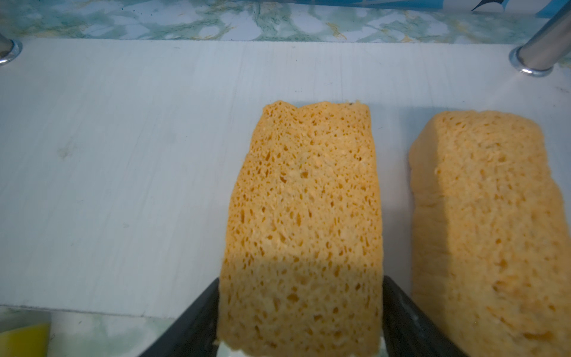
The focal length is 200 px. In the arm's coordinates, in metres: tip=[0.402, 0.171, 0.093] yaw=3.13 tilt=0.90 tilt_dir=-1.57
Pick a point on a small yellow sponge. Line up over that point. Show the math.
Small yellow sponge: pixel (302, 273)
Spot straight below the gripper: (298, 286)
Offset right in the picture ≈ 0.002 m
Offset up in the picture ≈ 0.006 m
Picture right, in the arm's axes = (cos(yaw), sin(yaw)) = (cos(3.13), sin(3.13)) = (-1.000, 0.012)
Picture up, in the arm's axes = (-sin(yaw), cos(yaw)) = (-0.012, -1.000)
Move = offset right · picture right + offset up · picture up = 0.002 · (-1.000, 0.012) + 0.006 · (-0.012, -1.000) = (-0.002, -0.006) m
Goal = tip + move = (0.402, 0.171) + (-0.002, -0.006) = (0.400, 0.165) m
Distance to move = √((-0.002)² + (-0.006)²) = 0.006 m
Lined up already (within 0.02 m)? 0.006 < 0.02, so yes
